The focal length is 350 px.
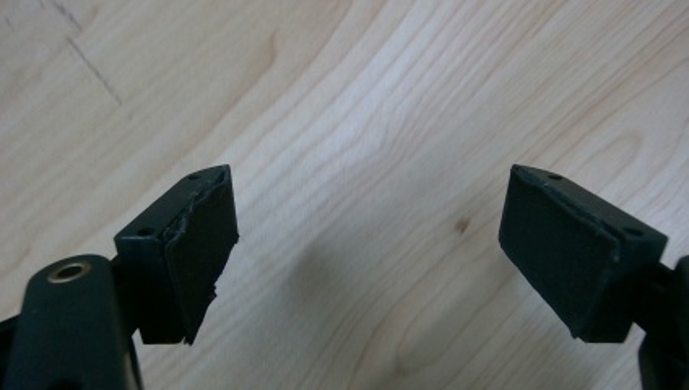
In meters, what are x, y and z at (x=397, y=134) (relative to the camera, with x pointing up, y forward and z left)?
(0.022, 0.126, -0.020)

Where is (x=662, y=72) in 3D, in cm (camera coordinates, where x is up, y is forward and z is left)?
(4.1, 11.7, -10.7)

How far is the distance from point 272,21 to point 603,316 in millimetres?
156

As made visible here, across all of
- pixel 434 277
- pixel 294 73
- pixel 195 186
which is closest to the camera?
pixel 195 186

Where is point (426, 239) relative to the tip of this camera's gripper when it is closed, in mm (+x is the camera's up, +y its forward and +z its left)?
(-8, 0, -16)

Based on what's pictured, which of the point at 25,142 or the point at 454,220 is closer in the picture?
the point at 454,220

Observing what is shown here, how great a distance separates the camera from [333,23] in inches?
5.86

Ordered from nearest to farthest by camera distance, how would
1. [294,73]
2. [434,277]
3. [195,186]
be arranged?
[195,186]
[434,277]
[294,73]

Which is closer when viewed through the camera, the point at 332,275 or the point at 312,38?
the point at 332,275

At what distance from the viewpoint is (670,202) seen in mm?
104

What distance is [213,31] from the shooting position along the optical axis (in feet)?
0.523

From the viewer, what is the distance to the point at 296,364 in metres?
0.109

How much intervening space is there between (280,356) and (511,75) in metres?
0.125

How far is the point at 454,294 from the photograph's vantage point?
107 mm

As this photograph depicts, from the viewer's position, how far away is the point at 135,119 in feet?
0.493

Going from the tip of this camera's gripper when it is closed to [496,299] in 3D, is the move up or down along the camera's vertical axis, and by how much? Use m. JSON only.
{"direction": "down", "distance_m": 0.025}

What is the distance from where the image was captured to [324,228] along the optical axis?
0.119 m

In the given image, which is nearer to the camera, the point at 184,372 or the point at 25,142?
the point at 184,372

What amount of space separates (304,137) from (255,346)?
7.4cm

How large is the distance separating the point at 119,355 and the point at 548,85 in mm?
141

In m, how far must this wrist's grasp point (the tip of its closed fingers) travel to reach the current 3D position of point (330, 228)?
0.017

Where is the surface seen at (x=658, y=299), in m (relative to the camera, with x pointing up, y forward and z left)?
(-0.020, 0.065, -0.059)

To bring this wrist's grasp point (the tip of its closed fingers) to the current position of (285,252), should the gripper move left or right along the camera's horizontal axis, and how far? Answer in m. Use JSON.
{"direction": "left", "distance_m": 0.030}

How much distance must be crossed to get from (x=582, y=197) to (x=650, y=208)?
4.7 centimetres

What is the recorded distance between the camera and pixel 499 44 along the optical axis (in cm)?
13.1

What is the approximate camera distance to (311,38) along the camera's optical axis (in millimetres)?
148

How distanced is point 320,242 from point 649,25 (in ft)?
0.453
